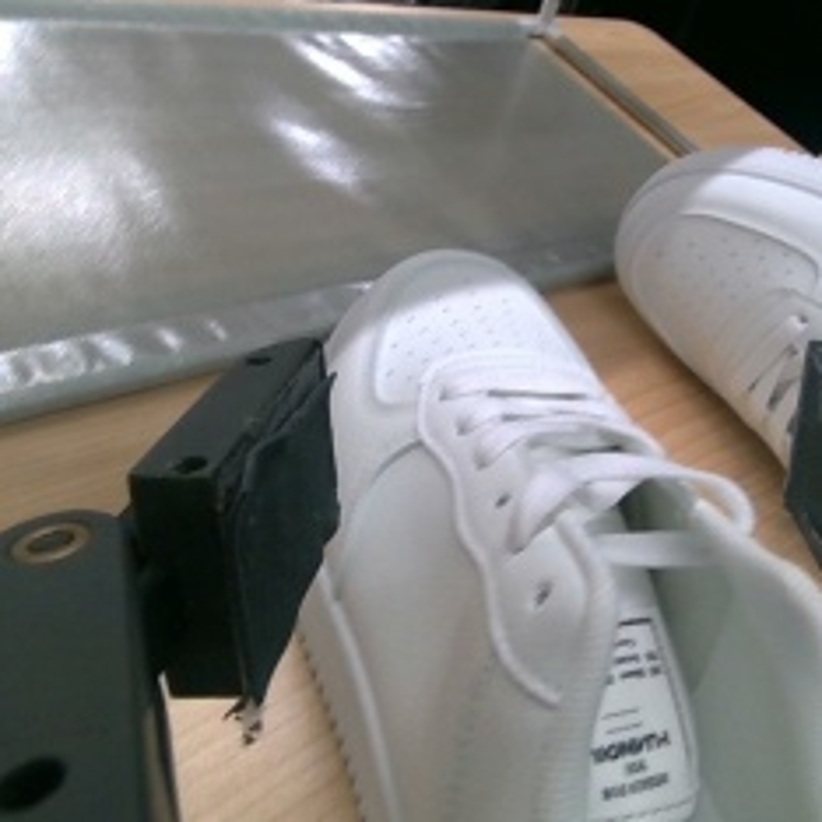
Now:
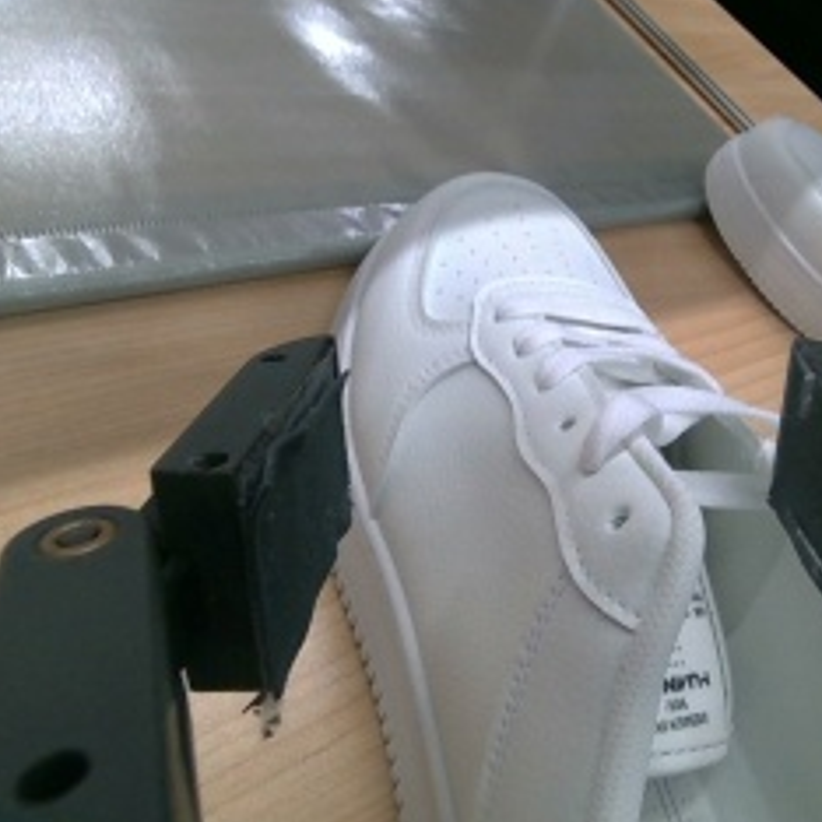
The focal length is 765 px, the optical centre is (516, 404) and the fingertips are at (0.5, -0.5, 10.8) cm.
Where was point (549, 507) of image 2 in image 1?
[482, 586]
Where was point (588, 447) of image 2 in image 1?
[515, 526]
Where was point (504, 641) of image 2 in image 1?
[446, 721]
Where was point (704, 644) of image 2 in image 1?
[662, 703]
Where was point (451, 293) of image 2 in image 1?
[401, 374]
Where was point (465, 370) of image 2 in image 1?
[412, 451]
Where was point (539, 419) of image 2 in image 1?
[476, 498]
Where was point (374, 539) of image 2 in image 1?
[337, 621]
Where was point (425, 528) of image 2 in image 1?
[380, 609]
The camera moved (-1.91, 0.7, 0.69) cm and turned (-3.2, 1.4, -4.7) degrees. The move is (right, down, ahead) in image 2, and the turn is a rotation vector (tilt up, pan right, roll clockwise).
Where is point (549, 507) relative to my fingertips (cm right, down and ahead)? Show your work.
Same point in image 1: (482, 586)
Lens distortion: small
Without the rotation = (482, 586) rotated by (3.2, -1.4, 4.7) degrees = (451, 538)
Disparity in x = 451 - 549 = -98 px
Pixels from centre = 451 - 516 = -65 px
Depth = (focal length * move right - pixels from centre * move ahead) / disparity = (765 * (-1.91) - (-65) * 0.69) / (-98) = (-1461.15 - (-44.85)) / (-98) = -1416.3 / (-98) = 14.5 cm
Right of the camera = (x - centre x) * depth / focal length = (549 - 516) * 14.5 / 765 = 0.6 cm
Down from the camera = (y - centre y) * depth / focal length = (507 - 404) * 14.5 / 765 = 2.0 cm
From the fingertips = (right, down, depth) - fingertips = (0.6, 2.0, 14.5) - (0.5, -0.5, 10.8) = (0.1, 2.5, 3.7) cm
Between the fingers? no
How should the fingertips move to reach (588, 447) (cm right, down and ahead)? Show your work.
Same point in image 1: (515, 526)
Lens distortion: small
Without the rotation = (515, 526) rotated by (3.2, -1.4, 4.7) degrees = (488, 481)
Disparity in x = 488 - 588 = -100 px
Pixels from centre = 488 - 516 = -28 px
Depth = (focal length * move right - pixels from centre * move ahead) / disparity = (765 * (-1.91) - (-28) * 0.69) / (-100) = (-1461.15 - (-19.32)) / (-100) = -1441.83 / (-100) = 14.4 cm
Right of the camera = (x - centre x) * depth / focal length = (588 - 516) * 14.4 / 765 = 1.4 cm
Down from the camera = (y - centre y) * depth / focal length = (447 - 404) * 14.4 / 765 = 0.8 cm
From the fingertips = (right, down, depth) - fingertips = (1.4, 0.8, 14.4) - (0.5, -0.5, 10.8) = (0.9, 1.3, 3.6) cm
Between the fingers? no
